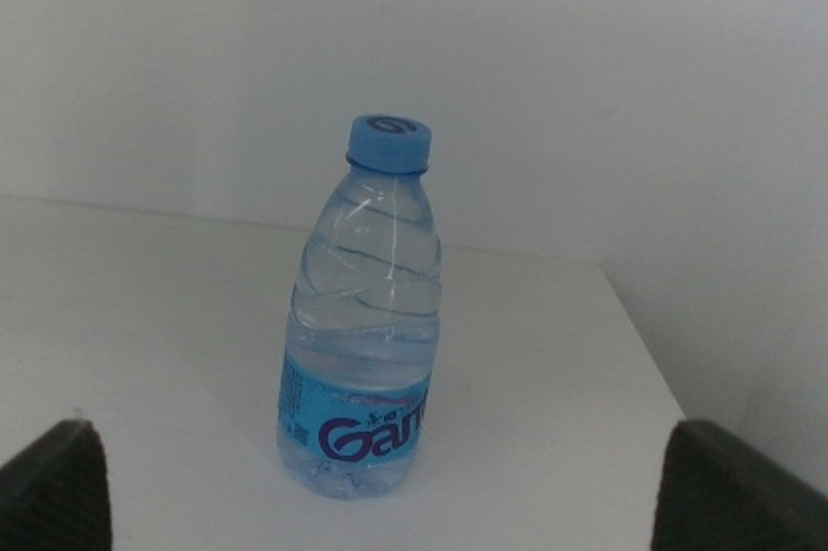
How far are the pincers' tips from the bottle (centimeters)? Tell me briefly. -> About 23.9 cm.
